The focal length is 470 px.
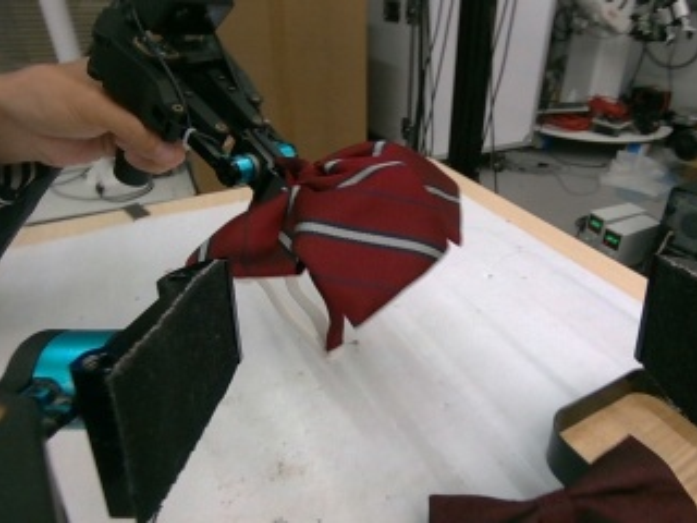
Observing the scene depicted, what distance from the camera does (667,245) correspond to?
1412mm

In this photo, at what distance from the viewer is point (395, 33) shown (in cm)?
218.4

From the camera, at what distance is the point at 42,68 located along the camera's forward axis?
280mm

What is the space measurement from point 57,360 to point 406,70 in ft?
7.578

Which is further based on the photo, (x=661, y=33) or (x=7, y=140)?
(x=661, y=33)

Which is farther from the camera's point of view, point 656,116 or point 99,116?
point 656,116

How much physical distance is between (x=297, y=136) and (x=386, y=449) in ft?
6.010

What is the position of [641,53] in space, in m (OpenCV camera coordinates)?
(1.936, -1.377, 2.952)

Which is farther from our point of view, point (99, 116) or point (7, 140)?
point (7, 140)

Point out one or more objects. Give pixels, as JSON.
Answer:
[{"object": "striped bow tie", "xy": [356, 219]}, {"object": "maroon bow tie", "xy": [580, 497]}]

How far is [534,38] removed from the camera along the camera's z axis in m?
2.217

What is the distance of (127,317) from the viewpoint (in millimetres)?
408

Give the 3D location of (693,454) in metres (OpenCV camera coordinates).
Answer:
(0.199, 0.111, 0.255)

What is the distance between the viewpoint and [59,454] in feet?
0.963

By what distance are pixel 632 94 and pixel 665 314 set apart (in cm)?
346.6

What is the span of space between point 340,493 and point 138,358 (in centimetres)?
22.8

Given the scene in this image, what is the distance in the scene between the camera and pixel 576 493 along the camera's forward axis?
0.209 m

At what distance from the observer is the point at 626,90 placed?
297.9 cm
